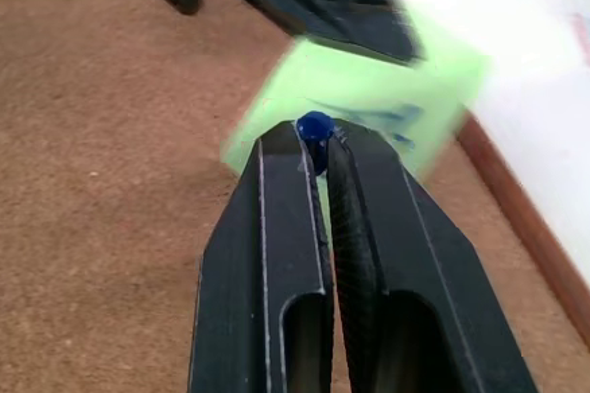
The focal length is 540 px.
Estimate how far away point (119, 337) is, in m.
0.188
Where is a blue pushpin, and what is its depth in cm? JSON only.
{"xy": [314, 125], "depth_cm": 10.1}
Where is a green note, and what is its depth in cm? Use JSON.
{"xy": [414, 102], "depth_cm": 15.5}
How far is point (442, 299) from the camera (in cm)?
6.1
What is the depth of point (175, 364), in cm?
18.7
